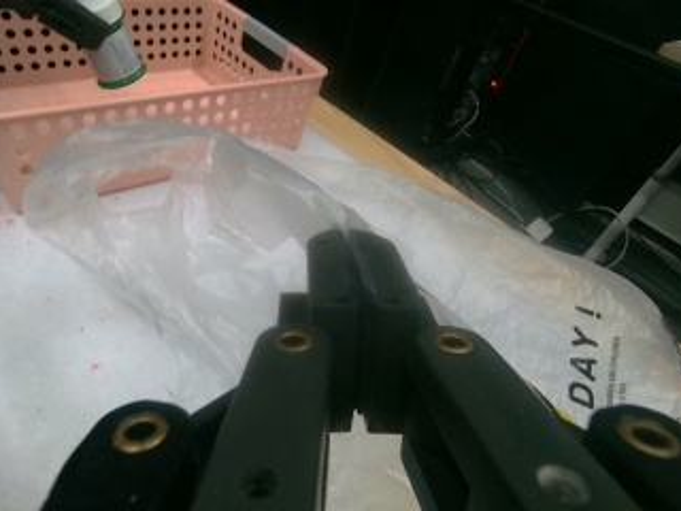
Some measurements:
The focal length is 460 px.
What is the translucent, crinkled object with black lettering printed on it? A plastic bag.
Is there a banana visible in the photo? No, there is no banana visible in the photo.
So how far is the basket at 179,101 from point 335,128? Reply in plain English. Straight-line distance, the basket at 179,101 to point 335,128: 24.0 cm.
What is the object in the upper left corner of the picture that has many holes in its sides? It is a pink plastic basket.
